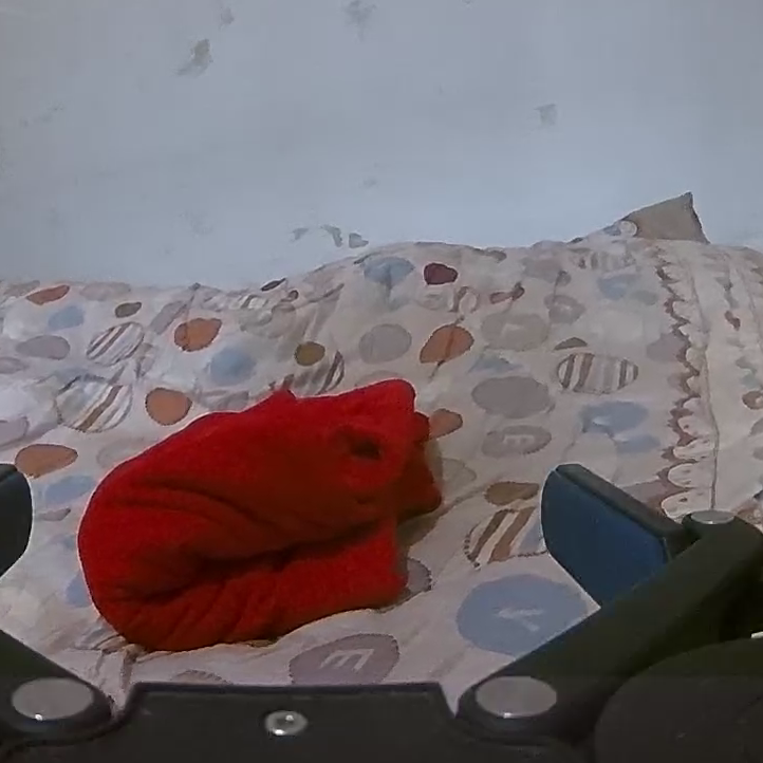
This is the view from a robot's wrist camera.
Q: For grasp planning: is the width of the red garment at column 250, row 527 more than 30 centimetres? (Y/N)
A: N.
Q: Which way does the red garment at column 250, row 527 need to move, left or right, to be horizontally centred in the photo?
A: Right.
